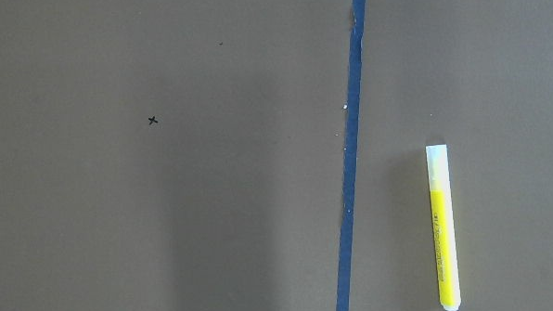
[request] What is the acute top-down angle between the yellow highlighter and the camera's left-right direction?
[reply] ~84 degrees.
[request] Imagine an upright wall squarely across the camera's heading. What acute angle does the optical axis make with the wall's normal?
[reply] ~83 degrees.
